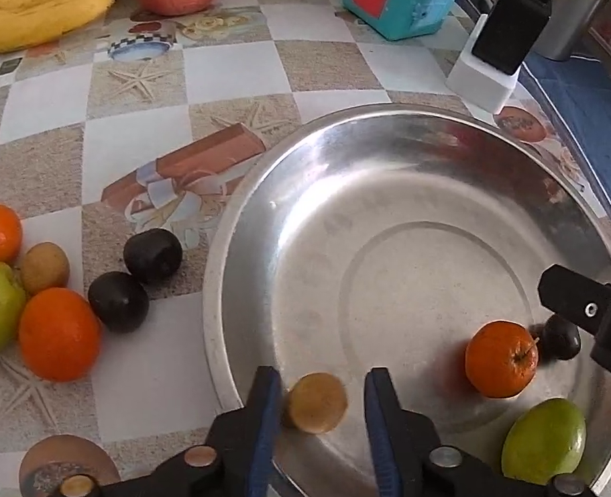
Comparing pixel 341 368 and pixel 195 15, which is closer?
pixel 341 368

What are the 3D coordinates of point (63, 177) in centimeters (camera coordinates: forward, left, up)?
(20.2, 13.6, 4.1)

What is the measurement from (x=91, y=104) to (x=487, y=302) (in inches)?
10.41

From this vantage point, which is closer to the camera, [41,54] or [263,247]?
[263,247]

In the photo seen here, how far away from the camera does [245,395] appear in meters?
0.14

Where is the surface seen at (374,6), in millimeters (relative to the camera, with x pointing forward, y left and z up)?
(285, -53, 194)

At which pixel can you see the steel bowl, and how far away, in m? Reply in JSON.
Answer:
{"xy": [378, 146], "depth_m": 0.220}

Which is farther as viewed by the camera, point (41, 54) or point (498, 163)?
point (41, 54)

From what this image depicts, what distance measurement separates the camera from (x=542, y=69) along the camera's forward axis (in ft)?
1.10

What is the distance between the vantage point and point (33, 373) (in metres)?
0.14

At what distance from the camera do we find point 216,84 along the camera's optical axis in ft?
0.81

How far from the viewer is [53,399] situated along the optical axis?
0.15 meters

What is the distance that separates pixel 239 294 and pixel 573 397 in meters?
0.19

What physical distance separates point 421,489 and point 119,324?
13.6 cm

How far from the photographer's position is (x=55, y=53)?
24.7 centimetres

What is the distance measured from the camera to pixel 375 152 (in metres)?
0.22

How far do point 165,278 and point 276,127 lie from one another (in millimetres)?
112

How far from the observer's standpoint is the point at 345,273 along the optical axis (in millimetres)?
200
